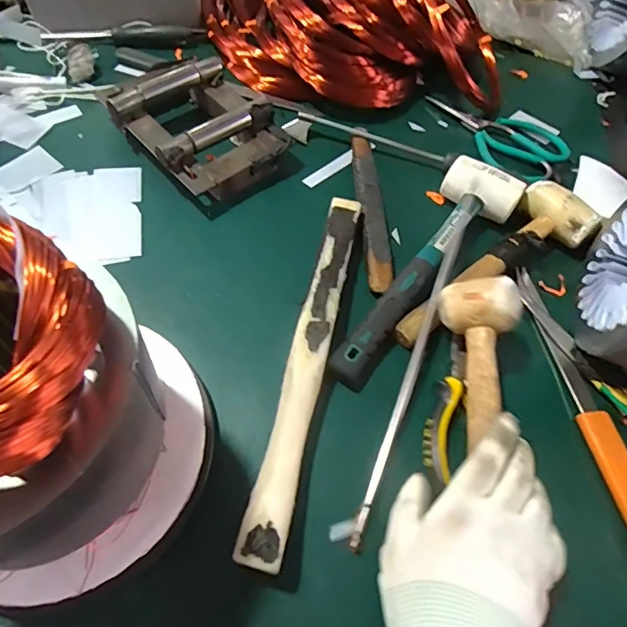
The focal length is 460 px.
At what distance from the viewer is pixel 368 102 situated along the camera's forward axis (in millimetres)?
583

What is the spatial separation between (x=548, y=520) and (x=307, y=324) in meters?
0.212

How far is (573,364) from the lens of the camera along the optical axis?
42.3cm

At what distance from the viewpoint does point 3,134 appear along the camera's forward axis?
495 millimetres

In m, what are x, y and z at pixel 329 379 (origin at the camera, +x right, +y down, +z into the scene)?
(0.012, 0.054, 0.388)

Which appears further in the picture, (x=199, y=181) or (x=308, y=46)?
(x=308, y=46)

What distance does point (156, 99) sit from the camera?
0.504 metres

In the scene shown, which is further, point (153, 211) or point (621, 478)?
point (153, 211)

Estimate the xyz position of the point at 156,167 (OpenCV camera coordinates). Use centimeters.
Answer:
(-17.7, -16.4, 50.6)

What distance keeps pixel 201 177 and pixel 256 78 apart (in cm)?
25.4

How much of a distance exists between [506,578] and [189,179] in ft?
1.362

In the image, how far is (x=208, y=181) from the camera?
0.457 meters

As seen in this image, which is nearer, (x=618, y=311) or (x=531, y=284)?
(x=618, y=311)

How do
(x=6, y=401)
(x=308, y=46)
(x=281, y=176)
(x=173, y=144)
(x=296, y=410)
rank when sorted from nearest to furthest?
(x=6, y=401) → (x=296, y=410) → (x=173, y=144) → (x=281, y=176) → (x=308, y=46)

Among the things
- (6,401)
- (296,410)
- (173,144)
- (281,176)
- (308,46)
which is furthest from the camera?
(308,46)

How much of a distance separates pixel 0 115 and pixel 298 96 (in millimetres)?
355

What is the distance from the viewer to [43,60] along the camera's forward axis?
556mm

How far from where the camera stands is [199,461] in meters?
0.342

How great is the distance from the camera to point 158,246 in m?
0.452

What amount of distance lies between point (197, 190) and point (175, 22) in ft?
1.032

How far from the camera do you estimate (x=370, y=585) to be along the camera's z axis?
31.7 cm

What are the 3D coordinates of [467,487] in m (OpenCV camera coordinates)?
(0.097, 0.109, 0.305)

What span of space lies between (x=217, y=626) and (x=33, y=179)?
442mm
